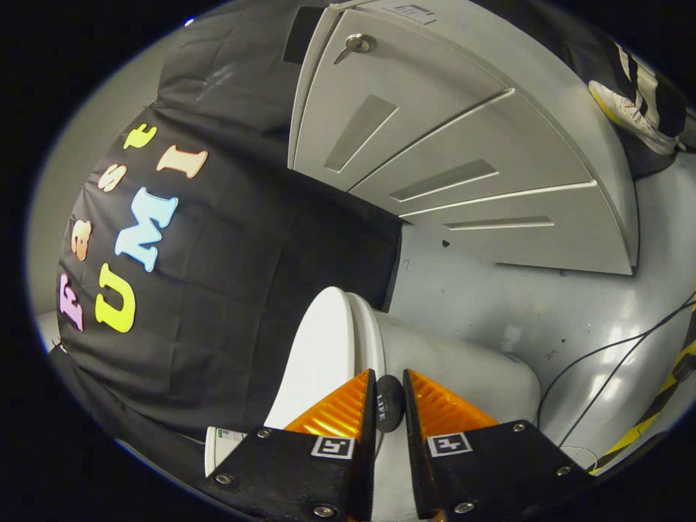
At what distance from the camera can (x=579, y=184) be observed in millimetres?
127

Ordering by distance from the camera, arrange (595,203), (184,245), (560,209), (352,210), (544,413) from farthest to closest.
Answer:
(352,210) → (184,245) → (544,413) → (560,209) → (595,203)

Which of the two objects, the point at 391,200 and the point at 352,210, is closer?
the point at 391,200

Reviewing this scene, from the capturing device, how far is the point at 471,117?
131mm

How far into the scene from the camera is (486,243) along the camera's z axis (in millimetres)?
410

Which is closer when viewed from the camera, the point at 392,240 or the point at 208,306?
the point at 208,306

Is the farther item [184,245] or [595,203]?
[184,245]

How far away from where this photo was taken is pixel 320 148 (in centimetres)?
28.8

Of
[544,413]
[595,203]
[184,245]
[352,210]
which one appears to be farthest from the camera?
[352,210]

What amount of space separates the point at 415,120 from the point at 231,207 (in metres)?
0.958

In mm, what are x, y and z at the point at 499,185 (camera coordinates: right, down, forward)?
(148, -90, 204)

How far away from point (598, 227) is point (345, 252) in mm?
969

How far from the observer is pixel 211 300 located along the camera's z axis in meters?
0.879

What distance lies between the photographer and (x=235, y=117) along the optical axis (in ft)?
2.799

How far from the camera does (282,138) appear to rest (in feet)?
3.192

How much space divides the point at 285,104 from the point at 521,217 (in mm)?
980

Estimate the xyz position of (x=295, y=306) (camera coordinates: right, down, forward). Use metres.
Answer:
(-0.217, 0.207, 0.978)

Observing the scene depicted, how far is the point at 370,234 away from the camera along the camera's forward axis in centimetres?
115.2

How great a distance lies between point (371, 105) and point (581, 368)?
0.562m

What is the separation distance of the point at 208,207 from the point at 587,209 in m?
1.142

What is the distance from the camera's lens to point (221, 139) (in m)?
0.932

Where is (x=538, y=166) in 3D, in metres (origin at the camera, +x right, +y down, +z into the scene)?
(0.149, -0.092, 0.142)

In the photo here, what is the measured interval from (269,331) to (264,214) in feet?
1.782
